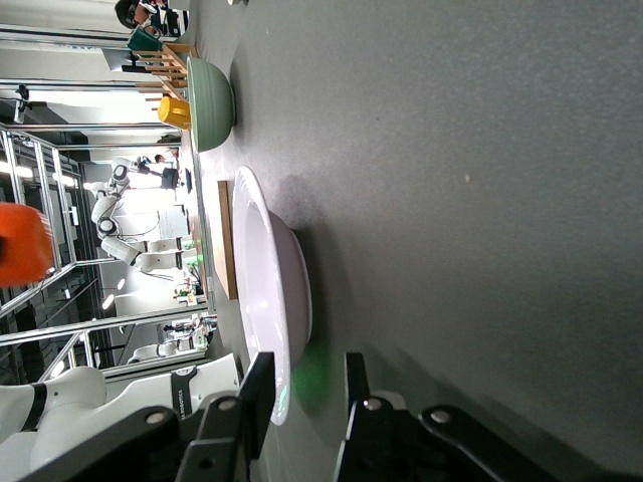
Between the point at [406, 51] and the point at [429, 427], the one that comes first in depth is the point at [429, 427].
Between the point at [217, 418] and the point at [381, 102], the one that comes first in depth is the point at [217, 418].
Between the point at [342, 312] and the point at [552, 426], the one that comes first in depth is the point at [552, 426].
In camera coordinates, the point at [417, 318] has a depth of 16.3 centimetres.
